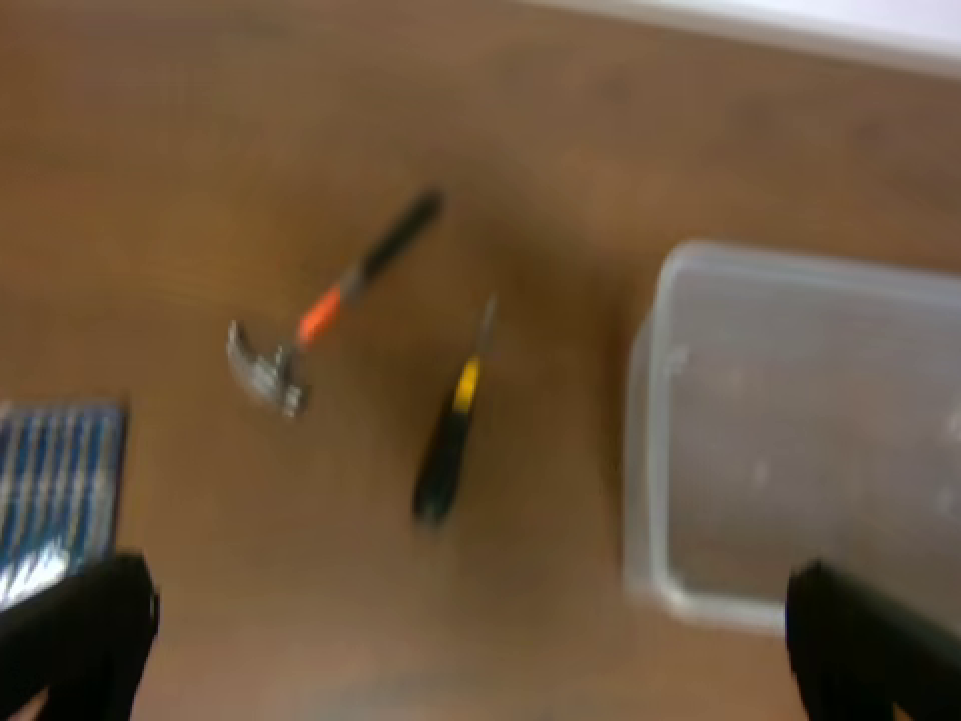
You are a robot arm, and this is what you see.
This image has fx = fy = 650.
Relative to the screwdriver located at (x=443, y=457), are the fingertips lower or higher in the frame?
In the frame, the fingertips appear lower than the screwdriver located at (x=443, y=457).
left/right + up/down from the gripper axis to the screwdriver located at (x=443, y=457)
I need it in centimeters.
Shift 1.8 cm to the left and 15.1 cm down.
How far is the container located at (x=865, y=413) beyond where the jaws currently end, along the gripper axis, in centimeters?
It's 29.4 cm.
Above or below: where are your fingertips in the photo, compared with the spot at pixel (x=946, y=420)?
The fingertips appear below the spot at pixel (x=946, y=420) in the photo.
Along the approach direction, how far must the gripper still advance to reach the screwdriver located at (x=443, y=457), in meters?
0.253 m more.
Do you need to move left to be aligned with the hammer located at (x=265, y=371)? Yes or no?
yes
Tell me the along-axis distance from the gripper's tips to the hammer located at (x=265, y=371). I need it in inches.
11.4 in ahead.
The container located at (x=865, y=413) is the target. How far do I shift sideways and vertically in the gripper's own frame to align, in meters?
To center the container located at (x=865, y=413) on the tool axis, the gripper moves 0.257 m to the right and 0.145 m down.
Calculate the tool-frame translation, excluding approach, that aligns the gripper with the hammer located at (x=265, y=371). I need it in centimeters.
The alignment correction needed for the hammer located at (x=265, y=371) in the tool frame is 13.0 cm to the left and 11.2 cm down.
